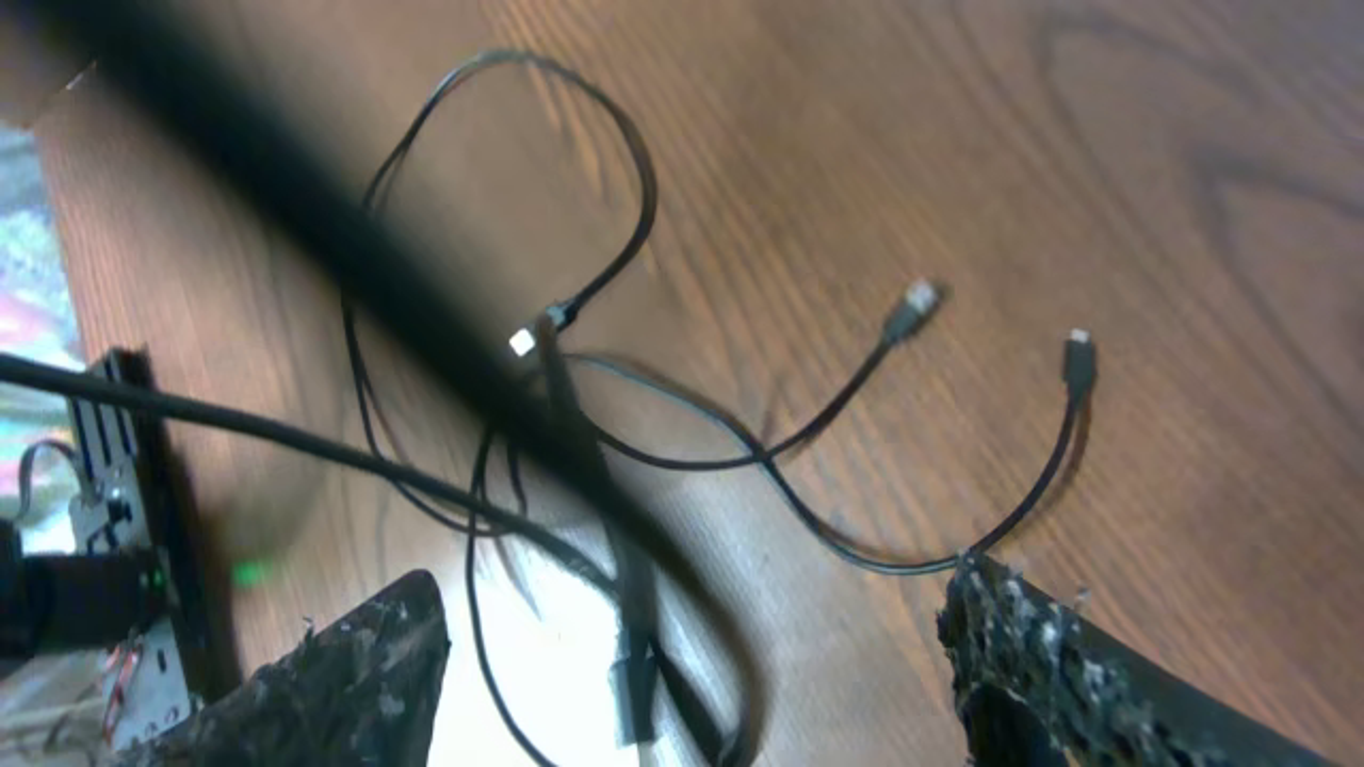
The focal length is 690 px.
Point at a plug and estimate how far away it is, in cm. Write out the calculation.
Pixel: (917, 305)
Edge pixels: (889, 344), (931, 284)
Apparent span = √((931 − 889)² + (344 − 284)²) = 73 px
Actual span ≈ 3.7 cm
Distance = focal length × actual span ÷ apparent span = 690 × 3.7 ÷ 73 = 35.0 cm
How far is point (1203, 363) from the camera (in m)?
0.307
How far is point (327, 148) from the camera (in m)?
0.539
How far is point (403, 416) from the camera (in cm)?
45.5
